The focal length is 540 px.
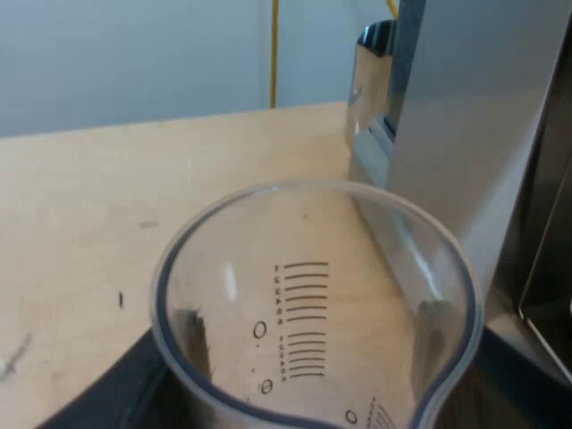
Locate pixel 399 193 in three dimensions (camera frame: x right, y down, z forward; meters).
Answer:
(0.063, -0.021, 0.320)

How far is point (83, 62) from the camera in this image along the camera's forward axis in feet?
2.85

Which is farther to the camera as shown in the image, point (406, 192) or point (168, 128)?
point (168, 128)

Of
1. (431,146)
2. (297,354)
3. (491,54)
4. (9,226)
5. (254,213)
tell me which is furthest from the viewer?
(9,226)

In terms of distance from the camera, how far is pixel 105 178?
1.380 feet

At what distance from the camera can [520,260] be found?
236mm

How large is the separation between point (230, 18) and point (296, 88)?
180 mm

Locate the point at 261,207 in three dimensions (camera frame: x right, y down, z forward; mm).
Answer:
(-6, -4, 108)

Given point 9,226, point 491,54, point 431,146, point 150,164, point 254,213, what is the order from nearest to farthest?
1. point 254,213
2. point 491,54
3. point 431,146
4. point 9,226
5. point 150,164

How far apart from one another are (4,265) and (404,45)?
28.5 cm

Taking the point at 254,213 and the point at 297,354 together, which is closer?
the point at 254,213

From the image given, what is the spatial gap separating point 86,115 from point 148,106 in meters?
0.10

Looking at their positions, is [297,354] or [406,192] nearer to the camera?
[297,354]

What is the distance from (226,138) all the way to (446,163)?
249mm

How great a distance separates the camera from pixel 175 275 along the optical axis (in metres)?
0.10

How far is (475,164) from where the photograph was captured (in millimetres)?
240

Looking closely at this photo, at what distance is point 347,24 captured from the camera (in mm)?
945

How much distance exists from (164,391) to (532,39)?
178 millimetres

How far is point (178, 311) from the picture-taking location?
0.326ft

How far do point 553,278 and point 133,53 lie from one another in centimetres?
79.8

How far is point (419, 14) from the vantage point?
0.962ft

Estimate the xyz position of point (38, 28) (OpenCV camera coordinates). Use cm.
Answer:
(-38.2, -30.1, 81.9)

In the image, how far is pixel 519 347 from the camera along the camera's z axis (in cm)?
24.3
